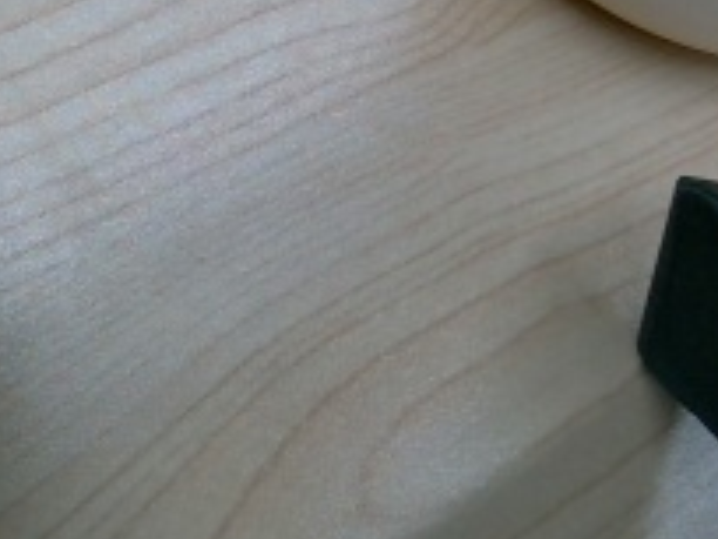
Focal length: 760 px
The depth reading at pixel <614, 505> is 9.6 cm.
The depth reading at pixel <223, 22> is 10.9 cm.
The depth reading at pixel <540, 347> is 10.1 cm.
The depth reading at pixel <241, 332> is 9.4 cm.
